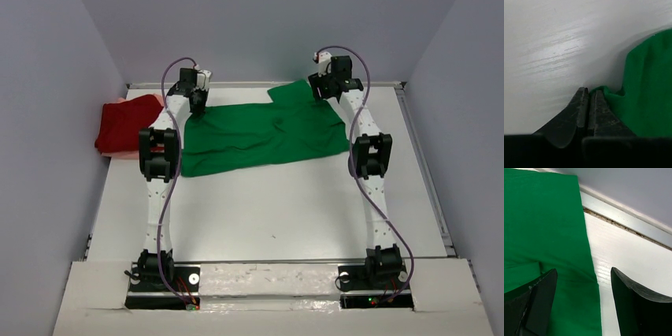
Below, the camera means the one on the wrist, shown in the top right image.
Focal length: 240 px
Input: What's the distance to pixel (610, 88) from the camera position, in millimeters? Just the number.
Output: 151
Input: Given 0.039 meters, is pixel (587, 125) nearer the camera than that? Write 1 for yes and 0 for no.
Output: 0
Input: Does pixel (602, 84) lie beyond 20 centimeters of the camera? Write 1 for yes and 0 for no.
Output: 0
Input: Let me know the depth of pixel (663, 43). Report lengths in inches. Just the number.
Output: 5.5
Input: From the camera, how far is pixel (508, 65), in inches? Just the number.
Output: 6.1
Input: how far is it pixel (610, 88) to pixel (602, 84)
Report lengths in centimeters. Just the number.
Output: 0.6
